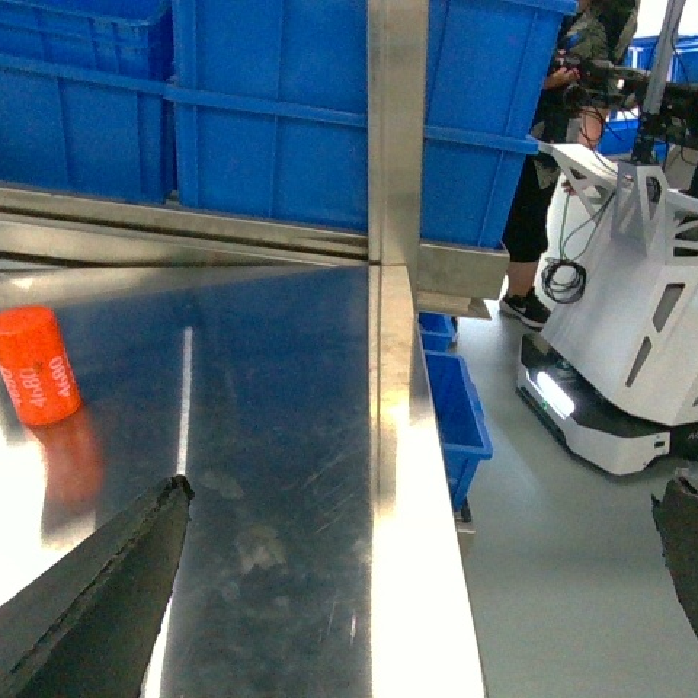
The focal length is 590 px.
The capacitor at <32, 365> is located 42.3 cm from the end effector's fingertips.
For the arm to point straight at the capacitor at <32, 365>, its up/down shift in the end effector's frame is 15.1 cm down.
